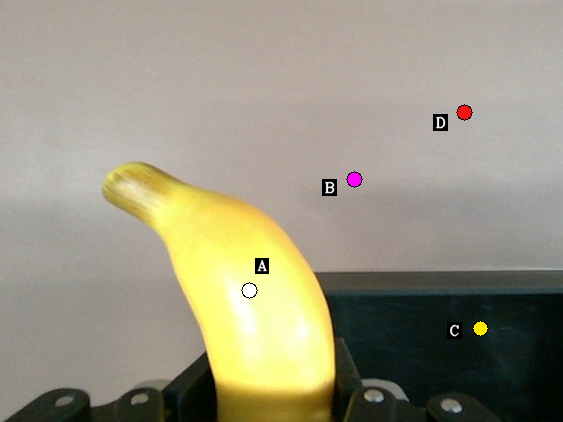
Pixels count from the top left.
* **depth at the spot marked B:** 38.0 cm.
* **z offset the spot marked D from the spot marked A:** 25.6 cm.
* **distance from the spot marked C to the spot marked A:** 33.7 cm.
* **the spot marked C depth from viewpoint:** 38.3 cm.
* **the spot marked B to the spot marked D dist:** 11.6 cm.
